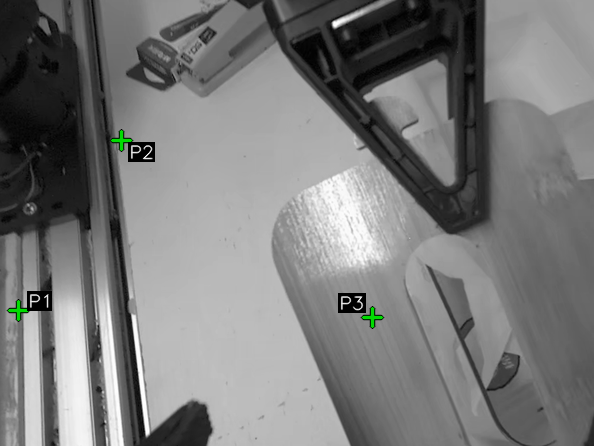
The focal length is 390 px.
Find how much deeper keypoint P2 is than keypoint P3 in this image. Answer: 0.283 metres
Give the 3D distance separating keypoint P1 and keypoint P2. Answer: 0.154 metres
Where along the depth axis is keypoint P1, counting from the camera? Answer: 0.360 metres
